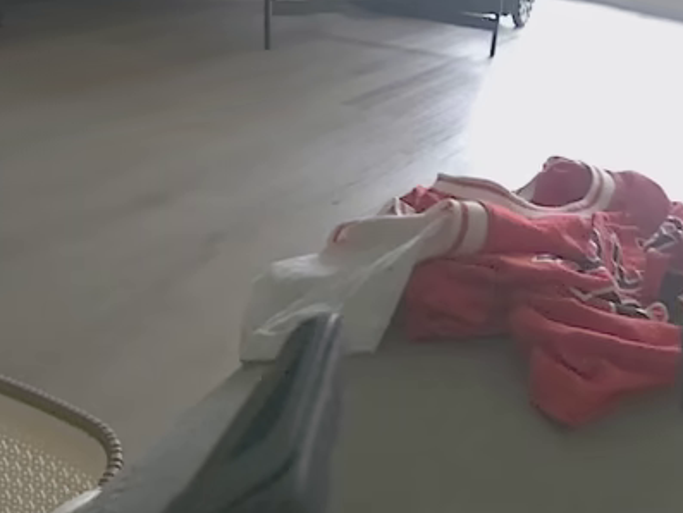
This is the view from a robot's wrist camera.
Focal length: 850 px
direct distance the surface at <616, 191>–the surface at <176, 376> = 646 mm
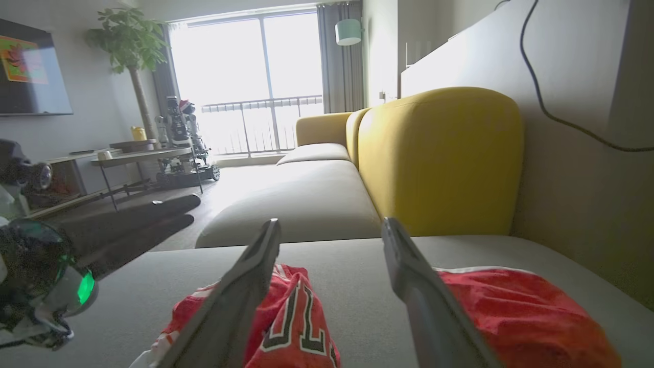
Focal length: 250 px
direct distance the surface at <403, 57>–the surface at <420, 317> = 1871 mm
